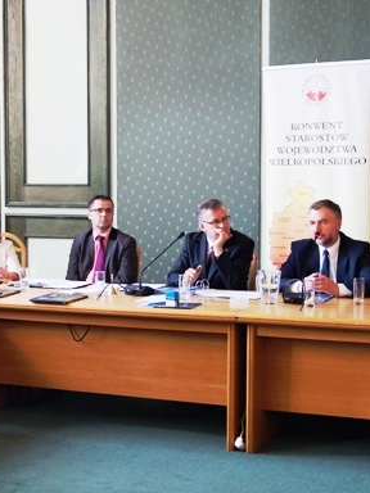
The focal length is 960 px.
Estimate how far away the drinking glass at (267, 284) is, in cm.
575.0
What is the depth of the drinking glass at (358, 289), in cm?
566.4
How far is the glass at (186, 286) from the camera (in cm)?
582.4
